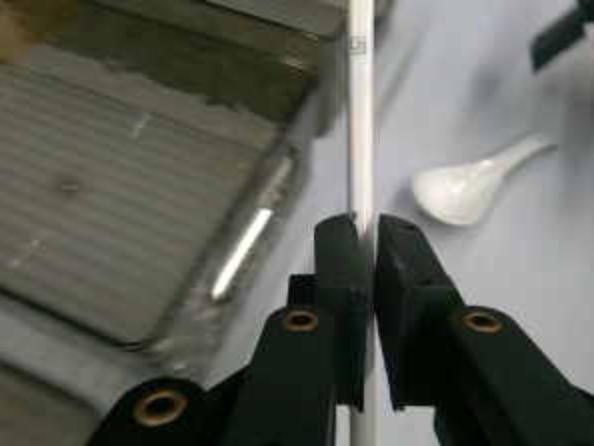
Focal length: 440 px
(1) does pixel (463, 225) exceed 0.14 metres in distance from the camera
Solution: yes
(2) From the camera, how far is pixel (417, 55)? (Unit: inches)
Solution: Estimated at 13.5 inches.
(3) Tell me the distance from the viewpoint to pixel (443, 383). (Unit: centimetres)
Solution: Approximately 7.0 centimetres.
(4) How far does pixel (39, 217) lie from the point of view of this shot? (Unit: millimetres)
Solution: Depth: 262 millimetres.
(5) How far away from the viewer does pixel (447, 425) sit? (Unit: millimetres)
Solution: It's roughly 69 millimetres from the lens.
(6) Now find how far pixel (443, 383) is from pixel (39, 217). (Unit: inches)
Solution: ~10.3 inches
